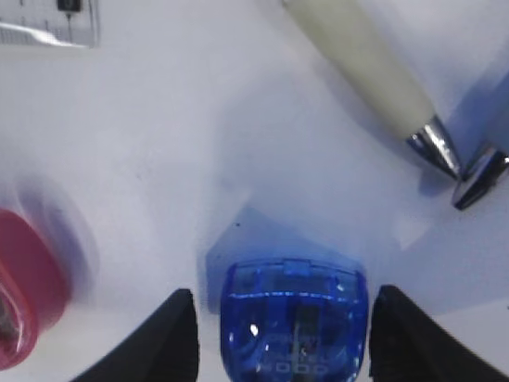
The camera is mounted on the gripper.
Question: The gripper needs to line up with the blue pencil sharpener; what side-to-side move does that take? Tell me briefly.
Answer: 0.3 cm right or so.

